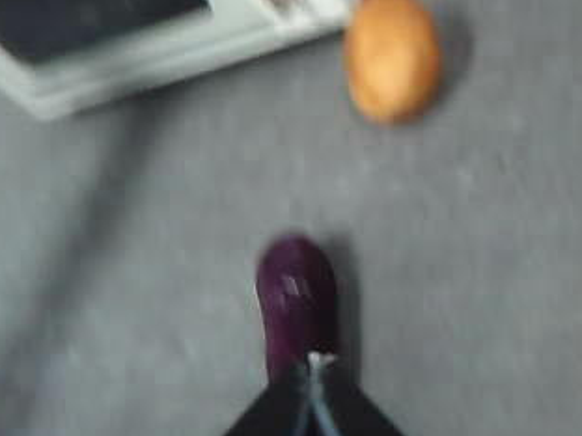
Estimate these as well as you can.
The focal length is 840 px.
What's farther from the viewpoint: the spot at column 495, row 237 or the spot at column 207, row 133? Use a full sentence. When the spot at column 495, row 237 and the spot at column 207, row 133 are compared by camera distance, the farther is the spot at column 207, row 133.
What's farther from the viewpoint: the spot at column 43, row 116 or the spot at column 96, row 418? Use a full sentence. When the spot at column 43, row 116 and the spot at column 96, row 418 are compared by camera distance, the farther is the spot at column 43, row 116.
What's farther from the viewpoint: the spot at column 538, row 228 or the spot at column 308, row 174? Use a full sentence. When the spot at column 538, row 228 and the spot at column 308, row 174 are compared by camera distance, the farther is the spot at column 308, row 174.
Compute the norm of the vector from the spot at column 308, row 174 to the spot at column 79, row 414. Report lengths in cm. Use a full sentence. The spot at column 308, row 174 and the spot at column 79, row 414 sit about 22.1 centimetres from each other.
